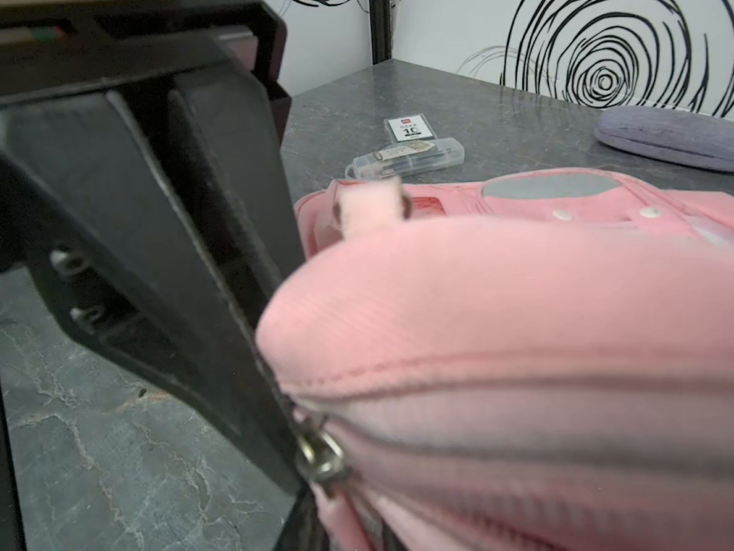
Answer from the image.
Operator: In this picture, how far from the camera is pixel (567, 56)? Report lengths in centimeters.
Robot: 61.7 cm.
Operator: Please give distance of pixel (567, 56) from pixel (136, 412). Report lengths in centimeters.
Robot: 68.9 cm.
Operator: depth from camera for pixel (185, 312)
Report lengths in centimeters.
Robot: 7.1 cm.
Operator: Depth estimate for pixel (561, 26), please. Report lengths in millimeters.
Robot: 606 mm.
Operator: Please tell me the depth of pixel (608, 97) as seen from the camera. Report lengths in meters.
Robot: 0.597 m.
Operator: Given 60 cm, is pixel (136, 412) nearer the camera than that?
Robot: Yes.
